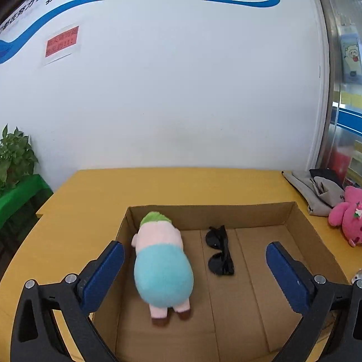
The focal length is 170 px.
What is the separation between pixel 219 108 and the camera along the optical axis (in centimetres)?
68.2

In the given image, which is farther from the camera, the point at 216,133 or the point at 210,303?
the point at 216,133

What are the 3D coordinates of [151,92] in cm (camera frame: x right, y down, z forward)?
(-13.0, -37.4, 64.9)

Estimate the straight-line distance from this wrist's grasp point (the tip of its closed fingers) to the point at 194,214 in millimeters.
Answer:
268

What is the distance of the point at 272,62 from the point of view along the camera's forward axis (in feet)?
1.828

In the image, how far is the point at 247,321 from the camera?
202 millimetres

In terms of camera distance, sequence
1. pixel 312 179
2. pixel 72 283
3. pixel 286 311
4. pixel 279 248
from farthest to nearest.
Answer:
1. pixel 312 179
2. pixel 286 311
3. pixel 279 248
4. pixel 72 283

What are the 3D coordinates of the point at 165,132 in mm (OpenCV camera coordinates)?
(-72, -215, 732)

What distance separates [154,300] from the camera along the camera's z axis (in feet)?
0.652

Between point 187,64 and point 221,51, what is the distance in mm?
158

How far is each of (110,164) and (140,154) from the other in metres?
0.169

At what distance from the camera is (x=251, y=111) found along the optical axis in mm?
680

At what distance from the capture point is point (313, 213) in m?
0.450

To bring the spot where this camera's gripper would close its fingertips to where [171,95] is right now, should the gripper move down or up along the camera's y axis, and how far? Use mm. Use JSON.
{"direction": "up", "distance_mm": 403}

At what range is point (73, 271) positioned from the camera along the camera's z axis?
29.3cm

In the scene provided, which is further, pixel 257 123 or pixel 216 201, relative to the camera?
pixel 257 123

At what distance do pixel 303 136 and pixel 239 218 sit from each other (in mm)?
679

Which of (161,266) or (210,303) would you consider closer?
(161,266)

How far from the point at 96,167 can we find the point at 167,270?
74.8cm

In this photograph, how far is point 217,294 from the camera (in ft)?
0.853

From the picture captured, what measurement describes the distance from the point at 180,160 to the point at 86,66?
656 mm

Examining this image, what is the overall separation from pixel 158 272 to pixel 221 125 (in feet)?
2.177

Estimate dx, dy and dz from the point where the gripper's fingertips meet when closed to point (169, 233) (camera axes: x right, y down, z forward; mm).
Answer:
(-31, 47, 157)

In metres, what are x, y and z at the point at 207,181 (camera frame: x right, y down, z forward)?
(0.106, 0.001, 0.676)

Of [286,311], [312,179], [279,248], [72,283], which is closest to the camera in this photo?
[72,283]

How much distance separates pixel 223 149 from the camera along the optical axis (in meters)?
0.766

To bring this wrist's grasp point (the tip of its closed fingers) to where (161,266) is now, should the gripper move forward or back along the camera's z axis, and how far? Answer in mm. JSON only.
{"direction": "forward", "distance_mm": 87}
